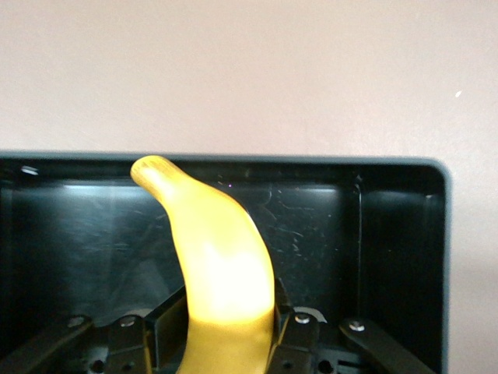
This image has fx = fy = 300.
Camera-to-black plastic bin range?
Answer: roughly 249 mm
